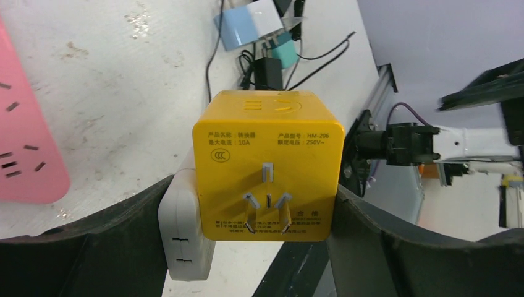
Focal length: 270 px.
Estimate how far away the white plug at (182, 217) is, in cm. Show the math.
Physical size ~ 1.8 cm
Edge pixels: (158, 223), (199, 213)
Size in the image = sqrt((199 - 158)**2 + (223 - 213)**2) = 42 px
Depth = focal length * physical size / size in the image = 270 * 1.8 / 42 = 11.6 cm
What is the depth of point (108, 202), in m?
0.240
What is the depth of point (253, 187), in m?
0.110
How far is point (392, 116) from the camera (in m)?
0.773
